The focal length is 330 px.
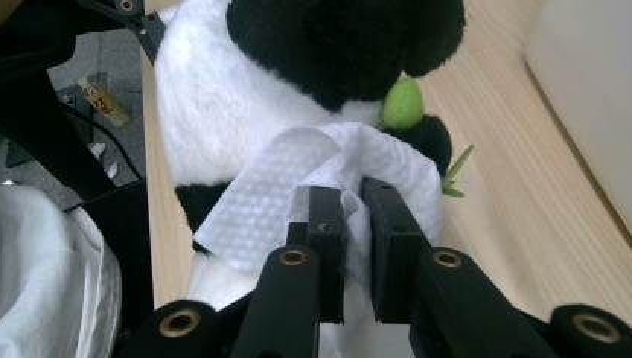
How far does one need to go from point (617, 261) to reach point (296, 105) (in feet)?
0.788

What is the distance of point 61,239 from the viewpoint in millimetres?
312

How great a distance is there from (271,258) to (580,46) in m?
0.273

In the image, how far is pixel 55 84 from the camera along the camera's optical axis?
133.7 centimetres

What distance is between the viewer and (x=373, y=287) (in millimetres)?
85

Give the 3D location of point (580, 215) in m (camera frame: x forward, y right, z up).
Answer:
(0.235, 0.190, -0.026)

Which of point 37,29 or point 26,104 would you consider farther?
point 26,104

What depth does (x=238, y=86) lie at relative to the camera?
13.7 cm

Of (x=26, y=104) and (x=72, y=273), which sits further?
(x=26, y=104)

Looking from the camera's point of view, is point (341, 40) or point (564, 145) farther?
point (564, 145)

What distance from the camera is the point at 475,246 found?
23.3cm

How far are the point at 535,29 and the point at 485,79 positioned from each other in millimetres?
52

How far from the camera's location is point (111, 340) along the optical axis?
29.3 cm

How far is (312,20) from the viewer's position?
125 mm

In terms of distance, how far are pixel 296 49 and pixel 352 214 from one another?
0.072m

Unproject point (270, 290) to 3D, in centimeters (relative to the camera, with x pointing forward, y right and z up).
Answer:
(6.1, -0.8, -2.1)

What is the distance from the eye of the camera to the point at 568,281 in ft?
0.711
